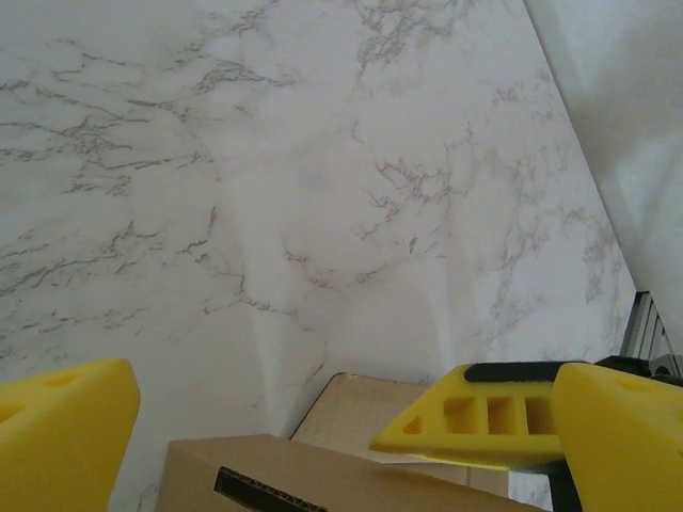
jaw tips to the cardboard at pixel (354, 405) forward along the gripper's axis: 0.088 meters
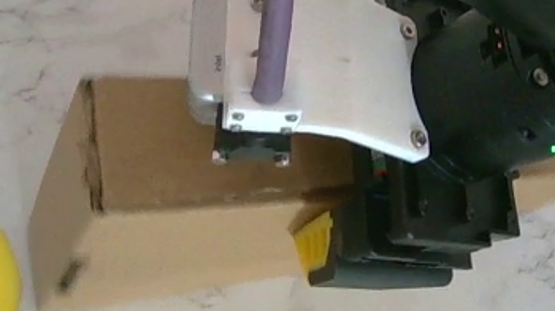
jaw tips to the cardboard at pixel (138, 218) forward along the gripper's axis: 0.088 meters
